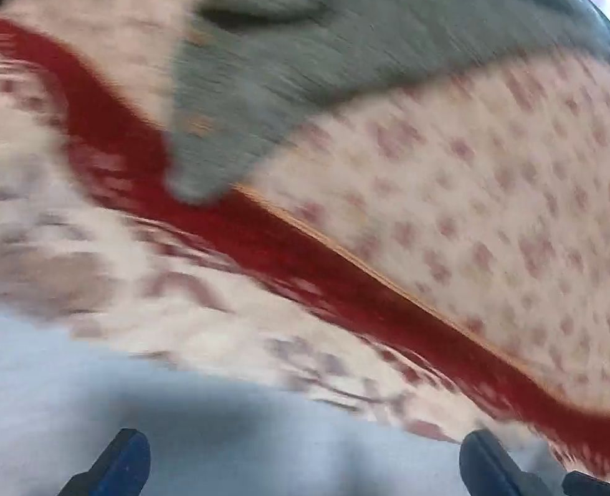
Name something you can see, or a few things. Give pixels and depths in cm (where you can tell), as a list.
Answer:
- grey garment (339, 40): 40.2 cm
- red band (308, 270)
- pink patterned cover (495, 201): 47.2 cm

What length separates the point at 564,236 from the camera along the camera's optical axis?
489 mm

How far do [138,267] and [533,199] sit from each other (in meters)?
0.502

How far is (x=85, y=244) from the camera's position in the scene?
0.306 m

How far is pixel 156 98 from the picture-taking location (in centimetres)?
41.5

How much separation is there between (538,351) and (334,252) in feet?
1.137

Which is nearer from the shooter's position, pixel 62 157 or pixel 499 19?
pixel 62 157

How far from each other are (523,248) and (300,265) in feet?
1.033

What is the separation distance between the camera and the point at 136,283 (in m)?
0.289

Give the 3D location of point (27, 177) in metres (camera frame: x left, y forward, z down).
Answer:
(0.261, 0.295, -0.082)

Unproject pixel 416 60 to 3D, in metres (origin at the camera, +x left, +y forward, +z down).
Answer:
(-0.133, 0.420, -0.237)

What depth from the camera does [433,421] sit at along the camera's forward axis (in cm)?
31.1

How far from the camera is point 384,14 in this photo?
1.347ft

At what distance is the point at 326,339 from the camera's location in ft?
1.122

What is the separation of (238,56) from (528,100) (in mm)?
390

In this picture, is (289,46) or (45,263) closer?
(45,263)

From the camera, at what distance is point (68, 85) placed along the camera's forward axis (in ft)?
1.181
